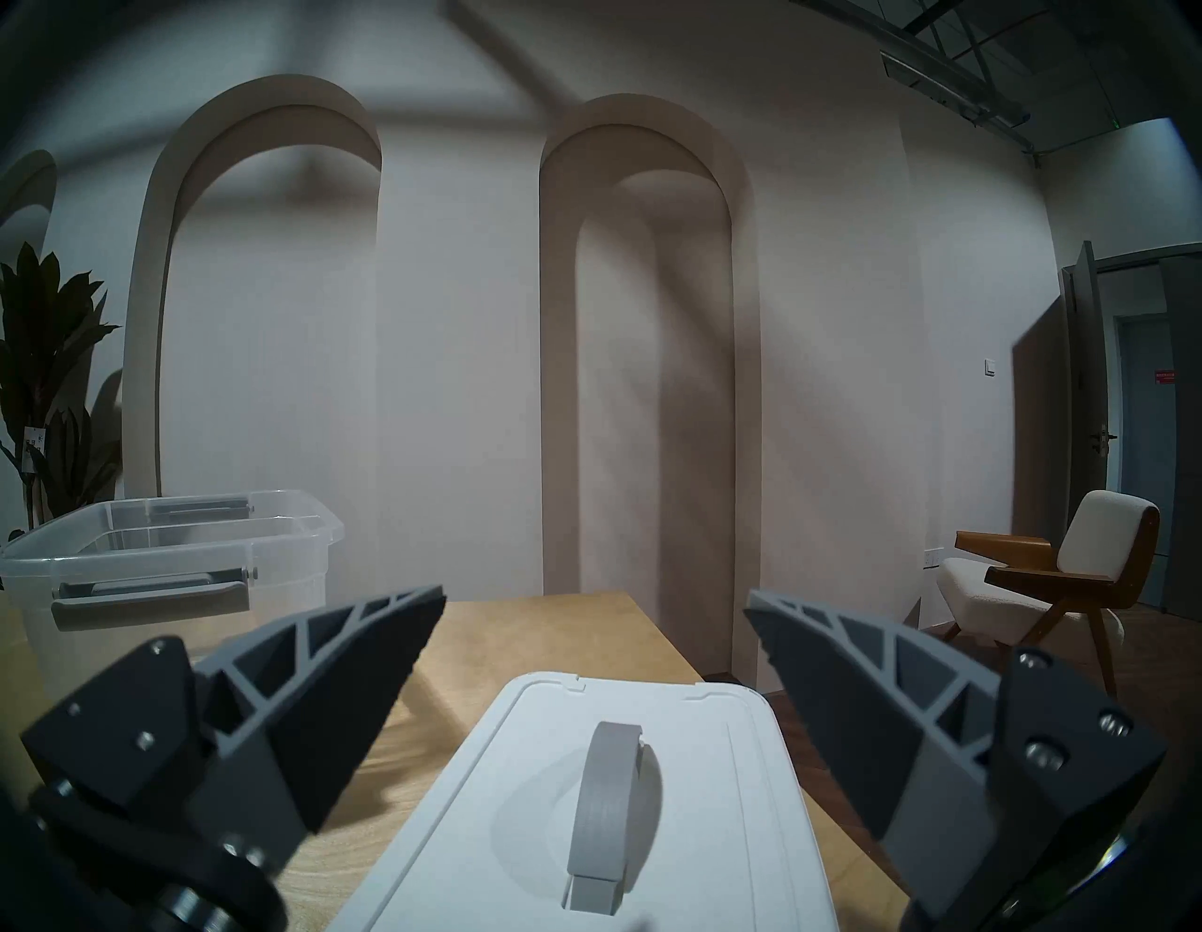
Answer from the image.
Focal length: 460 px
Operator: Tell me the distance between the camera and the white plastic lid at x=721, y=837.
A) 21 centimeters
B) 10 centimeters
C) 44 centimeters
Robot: A) 21 centimeters
